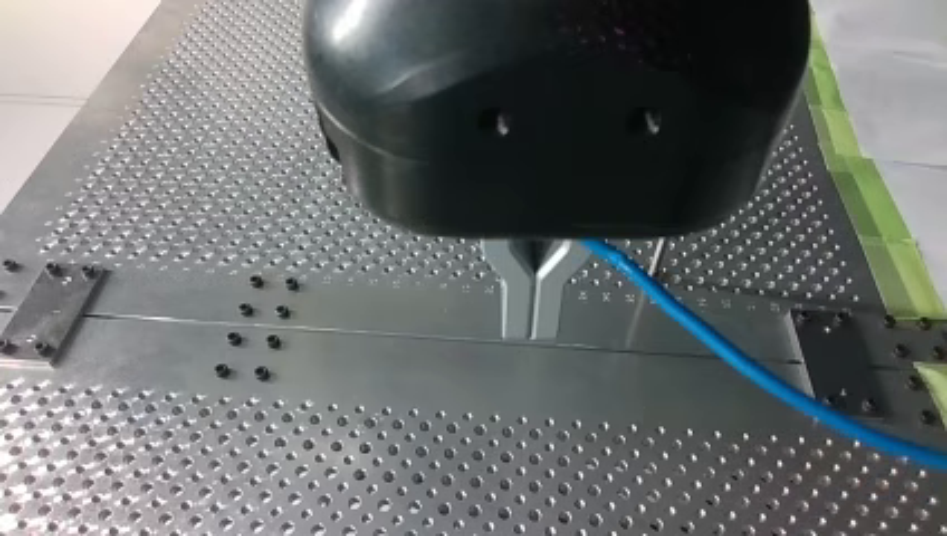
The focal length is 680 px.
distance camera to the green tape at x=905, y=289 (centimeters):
59
